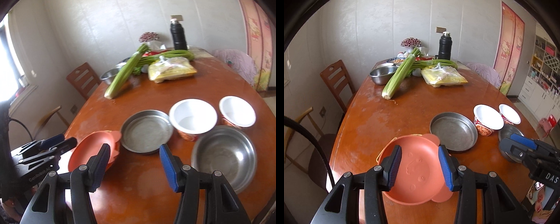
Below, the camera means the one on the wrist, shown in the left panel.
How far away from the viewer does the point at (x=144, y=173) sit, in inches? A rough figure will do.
8 inches
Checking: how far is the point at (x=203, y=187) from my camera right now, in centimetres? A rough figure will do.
6 centimetres
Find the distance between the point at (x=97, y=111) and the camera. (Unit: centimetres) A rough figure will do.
45 centimetres
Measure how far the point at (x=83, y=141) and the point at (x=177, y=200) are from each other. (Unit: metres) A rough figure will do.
0.28 metres
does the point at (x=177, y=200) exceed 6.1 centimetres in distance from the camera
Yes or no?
yes
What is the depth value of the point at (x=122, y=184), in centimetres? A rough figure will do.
20 centimetres
